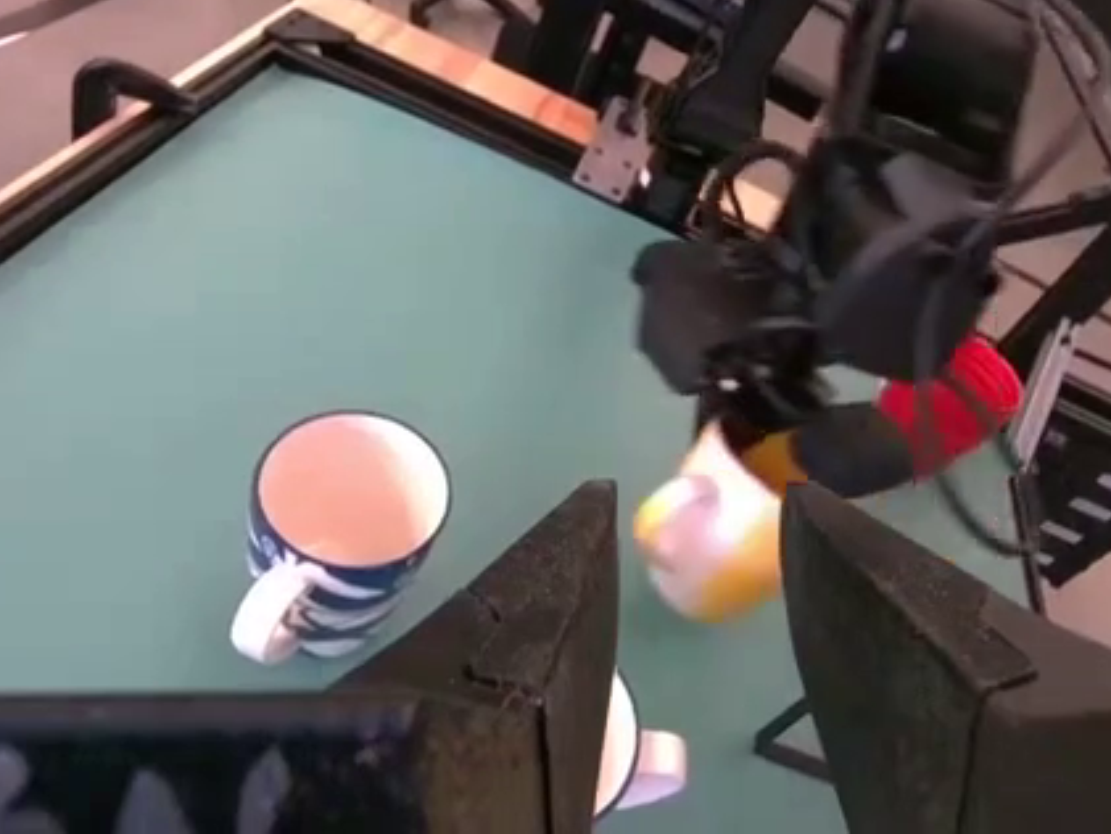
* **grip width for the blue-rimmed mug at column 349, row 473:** 7.5 centimetres
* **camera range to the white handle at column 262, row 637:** 34.3 centimetres
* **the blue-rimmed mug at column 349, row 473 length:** 11.9 centimetres
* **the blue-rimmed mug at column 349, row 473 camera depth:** 37.8 centimetres
